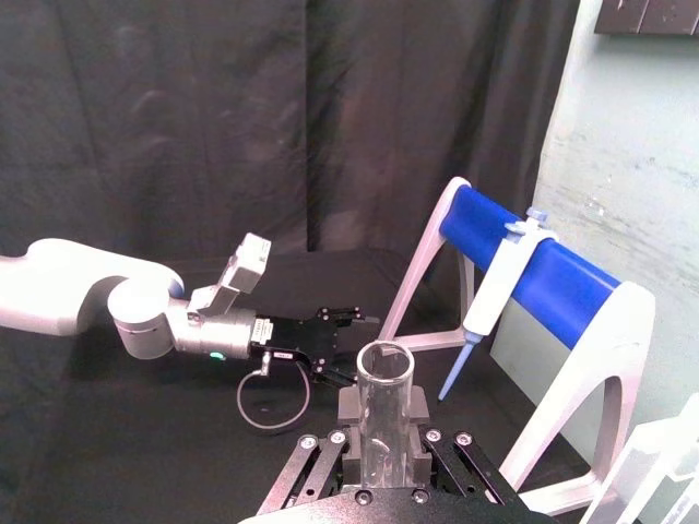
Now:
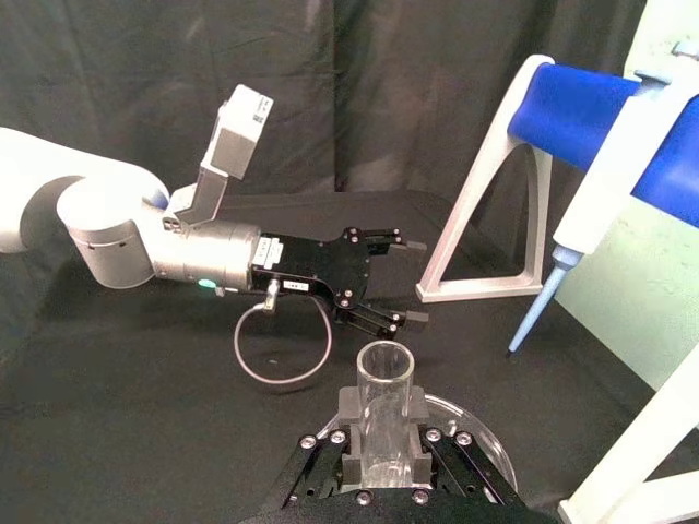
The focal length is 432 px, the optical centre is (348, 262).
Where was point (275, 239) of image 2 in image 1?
[267, 320]
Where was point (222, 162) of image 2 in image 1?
[237, 285]
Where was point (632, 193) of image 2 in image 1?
[512, 296]
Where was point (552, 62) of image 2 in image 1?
[468, 185]
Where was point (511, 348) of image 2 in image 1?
[440, 397]
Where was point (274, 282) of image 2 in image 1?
[267, 353]
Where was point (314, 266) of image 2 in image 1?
[296, 341]
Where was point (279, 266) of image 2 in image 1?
[270, 342]
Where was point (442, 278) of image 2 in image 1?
[396, 334]
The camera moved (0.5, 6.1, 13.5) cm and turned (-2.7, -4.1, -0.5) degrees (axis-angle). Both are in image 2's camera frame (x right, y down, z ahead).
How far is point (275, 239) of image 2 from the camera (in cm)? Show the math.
In image 1: (267, 320)
Lens distortion: small
With the camera's turn undone = (267, 320) rotated by (2.7, 4.1, 0.5) degrees = (299, 298)
Disparity in y = 298 - 239 = 59 px
Pixels from centre = 298 - 262 = 36 px
Depth = (focal length × move down - pixels from centre × move ahead) / disparity = (432 × 6.1 - 36 × 13.5) / 59 = (2635.2 - 486) / 59 = 2149.2 / 59 = 36.4 cm
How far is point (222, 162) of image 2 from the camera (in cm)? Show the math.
In image 1: (237, 285)
Lens distortion: small
With the camera's turn undone = (237, 285) rotated by (2.7, 4.1, 0.5) degrees = (269, 264)
Disparity in y = 264 - 162 = 102 px
Pixels from centre = 264 - 262 = 2 px
Depth = (focal length × move down - pixels from centre × move ahead) / disparity = (432 × 6.1 - 2 × 13.5) / 102 = (2635.2 - 27) / 102 = 2608.2 / 102 = 25.6 cm
